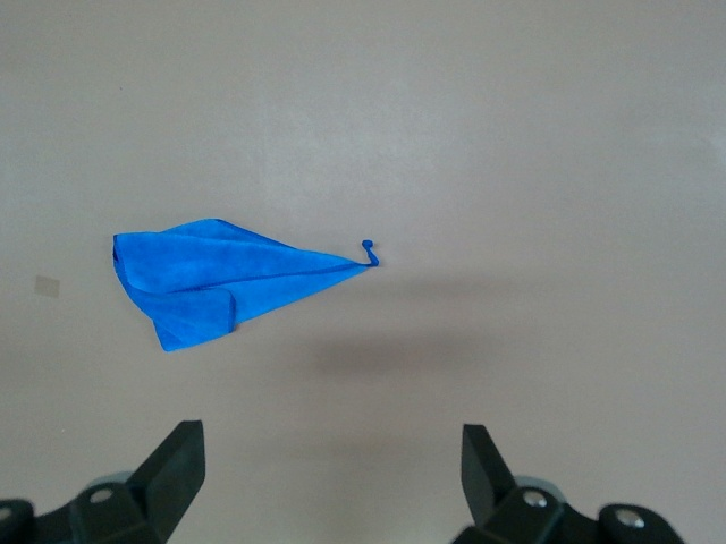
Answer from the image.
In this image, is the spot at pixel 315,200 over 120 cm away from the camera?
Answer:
no
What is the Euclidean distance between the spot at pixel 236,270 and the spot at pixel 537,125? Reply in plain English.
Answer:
About 40.8 cm, straight-line.
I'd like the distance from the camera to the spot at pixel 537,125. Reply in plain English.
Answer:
Roughly 52.9 cm from the viewpoint.
